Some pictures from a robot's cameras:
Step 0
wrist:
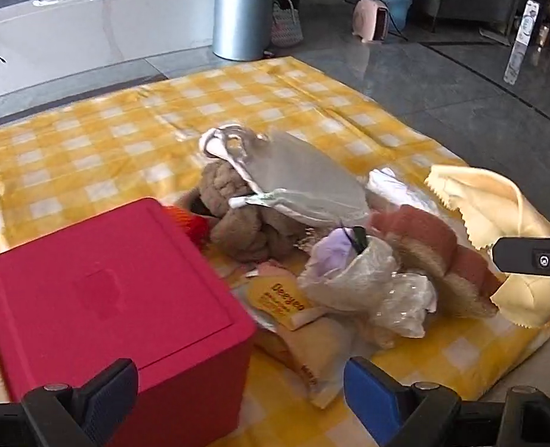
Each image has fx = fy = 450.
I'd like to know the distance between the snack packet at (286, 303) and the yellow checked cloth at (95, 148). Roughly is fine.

My estimate is 12 inches.

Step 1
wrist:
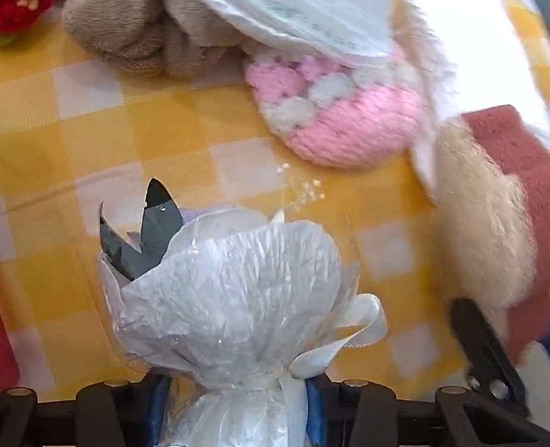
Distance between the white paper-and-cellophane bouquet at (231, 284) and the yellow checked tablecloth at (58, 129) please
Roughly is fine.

I'd say 5 inches.

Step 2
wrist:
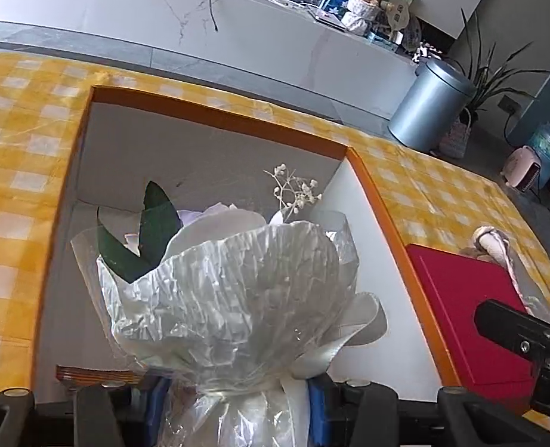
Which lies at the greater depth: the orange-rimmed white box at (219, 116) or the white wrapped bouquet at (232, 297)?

The orange-rimmed white box is further away.

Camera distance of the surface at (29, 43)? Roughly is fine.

Its depth is about 51 inches.

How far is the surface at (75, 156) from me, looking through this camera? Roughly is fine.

Approximately 9 inches.

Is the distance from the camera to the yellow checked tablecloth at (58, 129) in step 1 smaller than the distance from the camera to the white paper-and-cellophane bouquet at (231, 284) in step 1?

No

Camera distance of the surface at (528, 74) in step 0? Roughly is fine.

Looks like 95 inches.

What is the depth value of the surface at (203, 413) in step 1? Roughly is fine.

Roughly 4 inches.

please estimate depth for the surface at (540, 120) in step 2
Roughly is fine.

Depth: 96 inches.

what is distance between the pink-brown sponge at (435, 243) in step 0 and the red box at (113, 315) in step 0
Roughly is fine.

They're about 9 inches apart.

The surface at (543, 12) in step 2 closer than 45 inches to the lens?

No

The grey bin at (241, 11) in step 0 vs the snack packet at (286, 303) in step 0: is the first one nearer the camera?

No

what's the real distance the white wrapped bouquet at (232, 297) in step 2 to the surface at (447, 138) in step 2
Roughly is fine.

Straight line: 81 inches.

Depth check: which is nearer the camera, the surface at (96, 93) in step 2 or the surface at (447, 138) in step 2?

The surface at (96, 93) in step 2 is nearer.

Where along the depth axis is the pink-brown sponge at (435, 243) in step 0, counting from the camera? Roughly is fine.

Roughly 12 inches from the viewpoint.

